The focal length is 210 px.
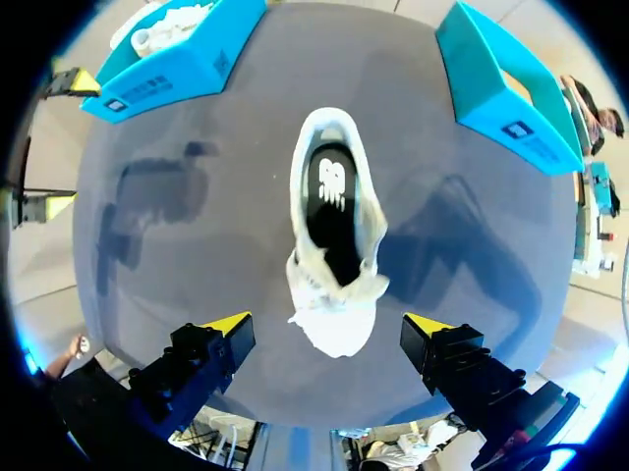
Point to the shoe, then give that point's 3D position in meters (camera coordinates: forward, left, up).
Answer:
(334,231), at (0.233, -0.007, 0.012)

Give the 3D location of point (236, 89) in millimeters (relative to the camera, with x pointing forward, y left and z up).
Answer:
(250, 152, 252)

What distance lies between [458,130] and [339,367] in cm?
45.4

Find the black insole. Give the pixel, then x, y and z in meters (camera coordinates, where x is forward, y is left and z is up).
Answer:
[329, 187], at (0.228, -0.002, 0.060)

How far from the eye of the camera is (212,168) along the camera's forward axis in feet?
0.856

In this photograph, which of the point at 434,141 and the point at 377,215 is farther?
the point at 434,141

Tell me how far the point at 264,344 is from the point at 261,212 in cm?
20.3

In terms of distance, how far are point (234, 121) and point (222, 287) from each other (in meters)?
0.255

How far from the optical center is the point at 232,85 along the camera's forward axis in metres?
0.248

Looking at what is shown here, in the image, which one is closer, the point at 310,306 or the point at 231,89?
the point at 310,306

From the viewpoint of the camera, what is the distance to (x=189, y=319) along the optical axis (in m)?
0.278

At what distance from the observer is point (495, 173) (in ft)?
0.919

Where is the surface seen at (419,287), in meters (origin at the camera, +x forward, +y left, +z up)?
(0.289, -0.139, -0.071)

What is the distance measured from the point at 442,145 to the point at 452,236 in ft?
0.489

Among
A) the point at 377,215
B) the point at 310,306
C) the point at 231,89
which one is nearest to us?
the point at 377,215

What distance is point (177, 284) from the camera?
273 millimetres

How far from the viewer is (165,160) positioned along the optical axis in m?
0.254

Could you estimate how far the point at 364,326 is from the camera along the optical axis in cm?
22.4

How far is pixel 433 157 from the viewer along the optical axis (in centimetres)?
27.3
